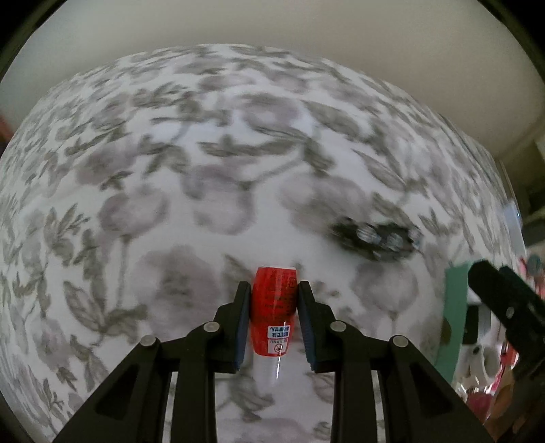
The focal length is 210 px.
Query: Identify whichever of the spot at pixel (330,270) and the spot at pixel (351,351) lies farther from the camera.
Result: the spot at pixel (330,270)
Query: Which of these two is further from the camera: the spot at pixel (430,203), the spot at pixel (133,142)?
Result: the spot at pixel (430,203)
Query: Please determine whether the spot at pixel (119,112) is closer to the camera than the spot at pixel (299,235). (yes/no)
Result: no
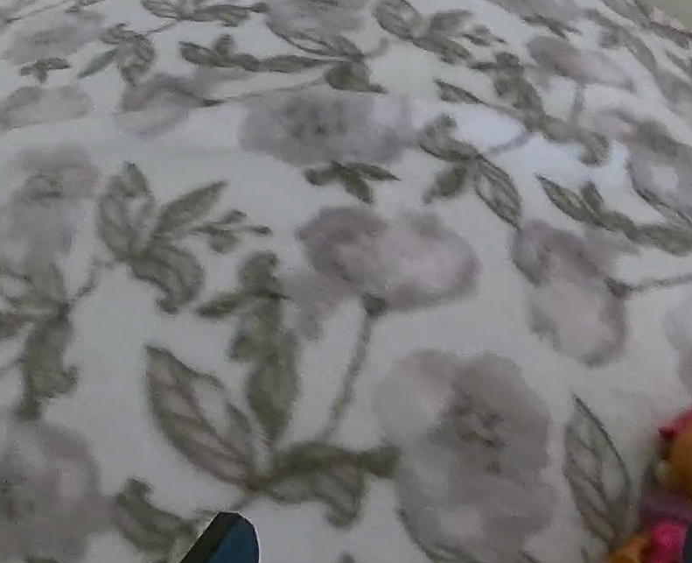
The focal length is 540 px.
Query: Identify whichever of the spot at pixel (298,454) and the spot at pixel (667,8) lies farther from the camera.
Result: the spot at pixel (667,8)
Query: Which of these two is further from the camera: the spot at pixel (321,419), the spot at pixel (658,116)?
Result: the spot at pixel (658,116)
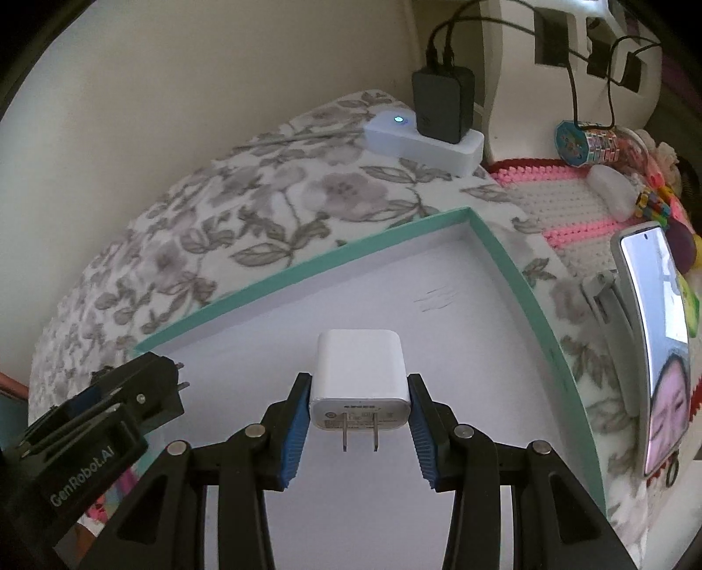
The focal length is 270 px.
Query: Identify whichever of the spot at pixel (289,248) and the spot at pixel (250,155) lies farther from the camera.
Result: the spot at pixel (250,155)
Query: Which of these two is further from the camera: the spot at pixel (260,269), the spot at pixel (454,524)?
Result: the spot at pixel (260,269)
